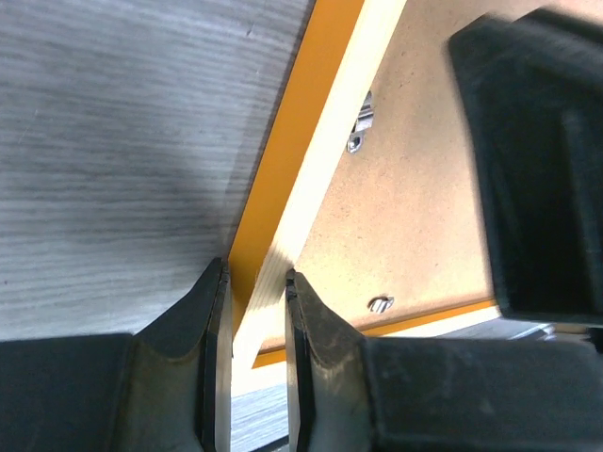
- Would the spot at pixel (x=252, y=158) be farther from the viewpoint than the spot at pixel (x=80, y=70)? Reply YES or NO.
- YES
- i need the depth for the spot at pixel (x=35, y=229)
(Unit: centimeters) Round it. Spell it out.
- Ten centimetres
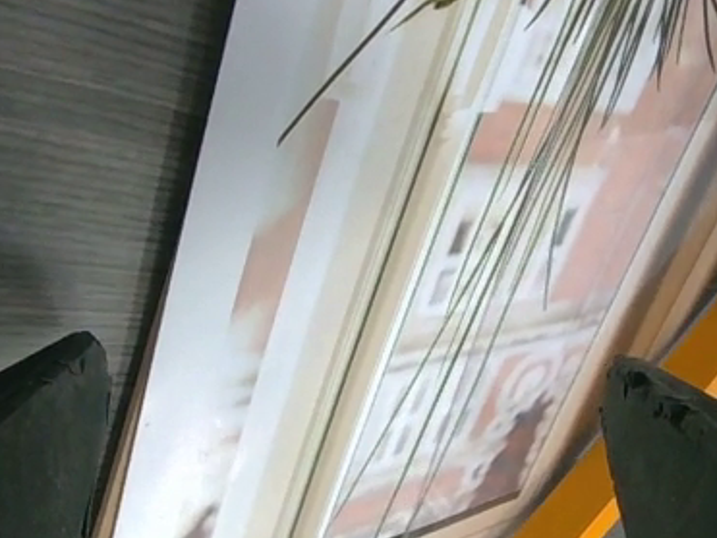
- Would the spot at pixel (x=230, y=279) be farther from the viewpoint than the spot at pixel (x=476, y=229)? Reply YES or NO.
- NO
- i need the depth for the spot at pixel (x=238, y=266)
(Unit: centimeters) Round it. Spell it out.
- Seventeen centimetres
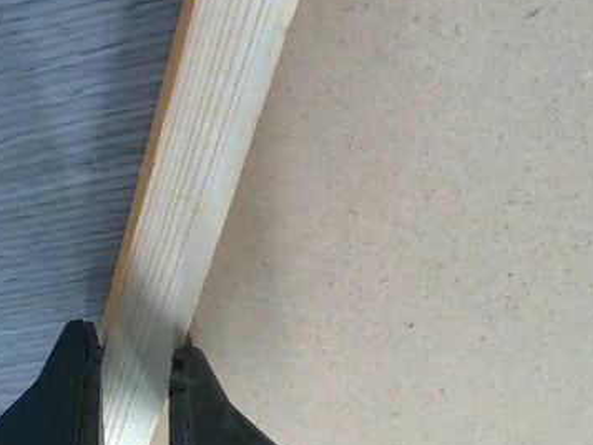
- i need the depth for the spot at pixel (x=225, y=351)
(Unit: centimeters) Round it. Spell it out.
- Fifteen centimetres
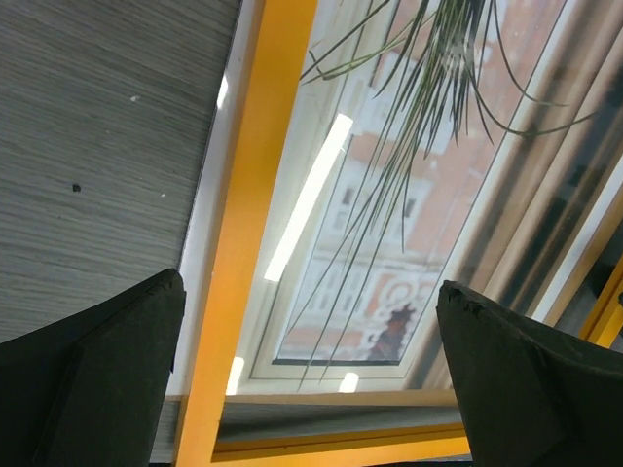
- i need the depth for the spot at pixel (x=51, y=362)
(Unit: centimeters) Round it. Spell it out.
- Seven centimetres
